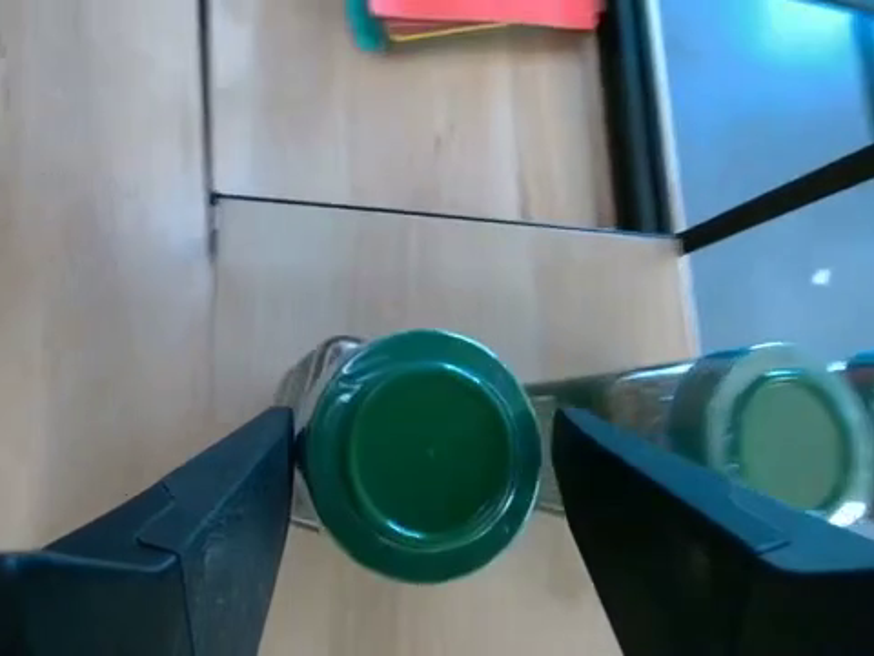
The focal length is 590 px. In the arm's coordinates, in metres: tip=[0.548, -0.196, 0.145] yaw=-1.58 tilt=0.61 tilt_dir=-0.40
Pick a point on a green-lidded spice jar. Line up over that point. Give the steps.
Green-lidded spice jar: at (416, 416)
Where the gripper would land: (430, 435)
Offset right in the picture ≈ -0.006 m
Offset up in the picture ≈ 0.003 m
Picture right, in the arm's axes = (cos(yaw), sin(yaw)) = (cos(-1.58), sin(-1.58)) = (-0.009, -1.000)
Picture up, in the arm's axes = (-sin(yaw), cos(yaw)) = (1.000, -0.009)
Move = offset right · picture right + offset up · picture up = -0.006 · (-0.009, -1.000) + 0.003 · (1.000, -0.009) = (0.003, 0.006) m
Goal = tip + move = (0.548, -0.196) + (0.003, 0.006) = (0.551, -0.190) m
Length of the move = √(0.003² + 0.006²) = 0.007 m
Lined up before the move (within 0.02 m)? 0.007 < 0.02, so yes
